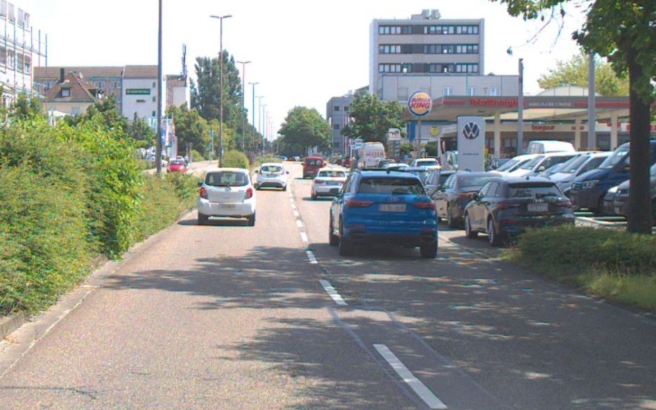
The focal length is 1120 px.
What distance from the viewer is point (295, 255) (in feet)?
70.3

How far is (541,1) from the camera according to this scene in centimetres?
2588

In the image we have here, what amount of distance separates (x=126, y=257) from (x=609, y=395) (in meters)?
12.9

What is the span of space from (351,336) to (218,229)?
1812 cm

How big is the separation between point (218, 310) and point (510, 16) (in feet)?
48.6

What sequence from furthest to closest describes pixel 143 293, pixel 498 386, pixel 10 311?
pixel 143 293, pixel 10 311, pixel 498 386

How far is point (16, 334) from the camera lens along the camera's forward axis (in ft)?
34.2

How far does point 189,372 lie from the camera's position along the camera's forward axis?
8.80m

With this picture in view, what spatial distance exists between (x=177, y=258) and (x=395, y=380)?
1160cm

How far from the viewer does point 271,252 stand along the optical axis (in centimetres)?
2221

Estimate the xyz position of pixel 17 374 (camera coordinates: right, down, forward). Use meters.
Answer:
(-2.38, 1.25, 8.44)

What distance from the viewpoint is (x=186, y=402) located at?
762 centimetres

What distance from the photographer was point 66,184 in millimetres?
14180

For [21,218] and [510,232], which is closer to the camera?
[21,218]

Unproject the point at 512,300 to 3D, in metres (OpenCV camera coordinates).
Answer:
(2.40, 1.19, 15.08)

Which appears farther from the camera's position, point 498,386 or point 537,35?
point 537,35

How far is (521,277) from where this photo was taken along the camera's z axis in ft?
61.0

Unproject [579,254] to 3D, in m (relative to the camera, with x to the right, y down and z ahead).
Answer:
(3.96, 0.75, 18.34)

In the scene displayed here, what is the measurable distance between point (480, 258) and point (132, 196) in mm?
6989

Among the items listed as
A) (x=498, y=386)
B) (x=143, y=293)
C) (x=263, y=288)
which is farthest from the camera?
(x=263, y=288)

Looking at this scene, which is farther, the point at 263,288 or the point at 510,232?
the point at 510,232

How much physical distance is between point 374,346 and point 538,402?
8.76 feet

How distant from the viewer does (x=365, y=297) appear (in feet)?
48.6
